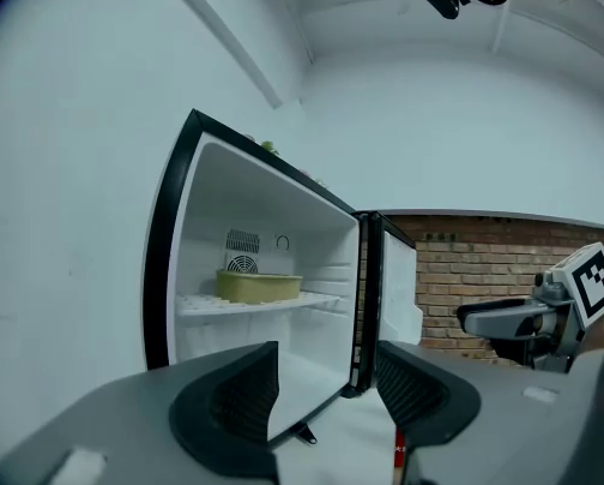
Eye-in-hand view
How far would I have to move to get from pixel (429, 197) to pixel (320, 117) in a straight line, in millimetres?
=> roughly 891 millimetres
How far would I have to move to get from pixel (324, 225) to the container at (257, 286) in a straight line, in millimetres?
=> roughly 238 millimetres
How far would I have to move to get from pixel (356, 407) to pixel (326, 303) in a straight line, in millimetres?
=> roughly 274 millimetres
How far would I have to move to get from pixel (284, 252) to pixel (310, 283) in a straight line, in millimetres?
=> roughly 119 millimetres
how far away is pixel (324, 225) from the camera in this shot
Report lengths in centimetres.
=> roughly 45.4 centimetres
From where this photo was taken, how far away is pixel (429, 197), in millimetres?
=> roughly 743 millimetres
